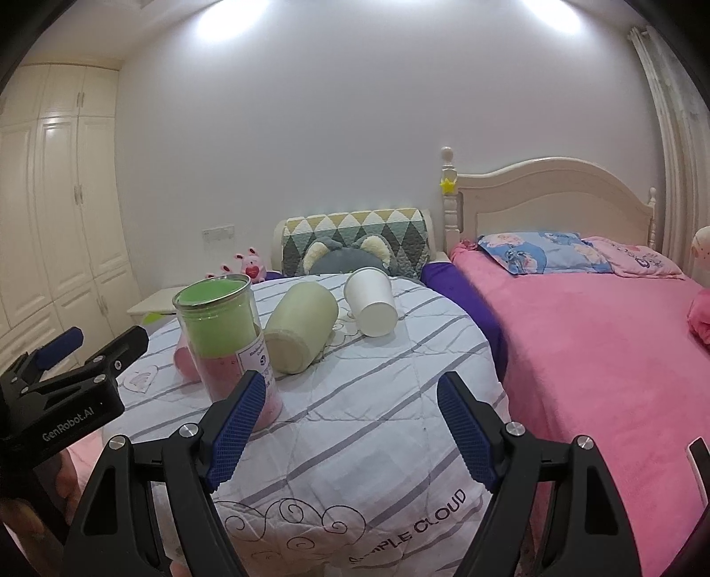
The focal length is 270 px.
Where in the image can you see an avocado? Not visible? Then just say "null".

null

What is the depth value of point (343, 397)? In millimeters, please.

253 mm.

Give the pixel coordinates of the patterned headboard cushion. Not visible? Then just say "null".

(352, 236)

Who's farther from the camera here, point (566, 231) or point (145, 256)?

Point (145, 256).

Where in the image can you see a cream cup? Not visible? Then just say "null".

(302, 326)

Give the pixel coordinates of a white cup. Not visible? Then just say "null".

(370, 302)

